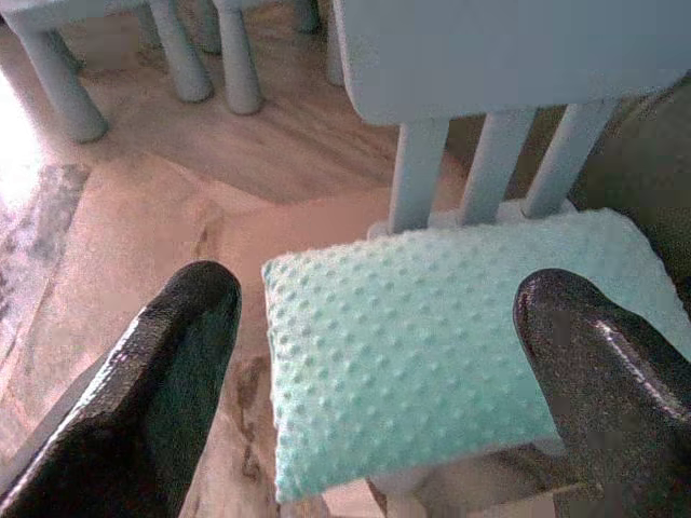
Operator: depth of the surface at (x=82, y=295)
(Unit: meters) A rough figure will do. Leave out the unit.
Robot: 0.77
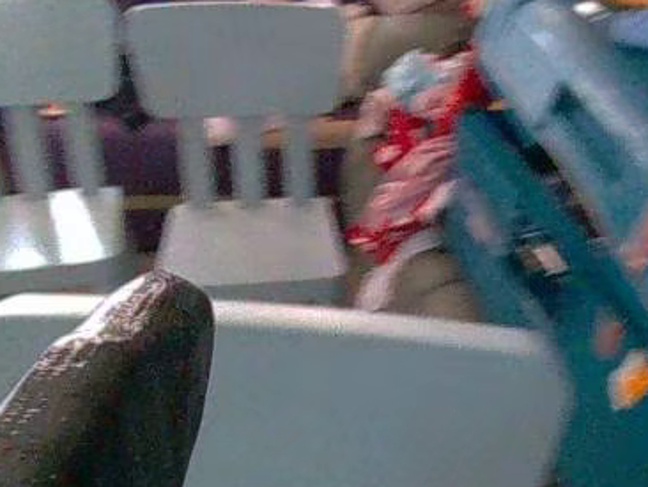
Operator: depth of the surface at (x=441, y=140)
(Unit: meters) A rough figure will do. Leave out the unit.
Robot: 0.97
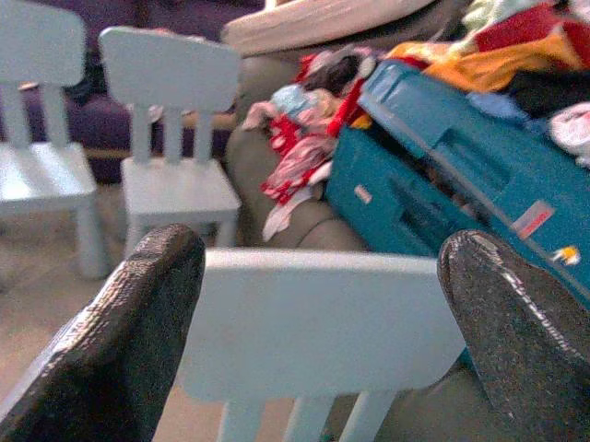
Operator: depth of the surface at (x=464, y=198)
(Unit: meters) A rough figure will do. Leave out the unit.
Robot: 0.58
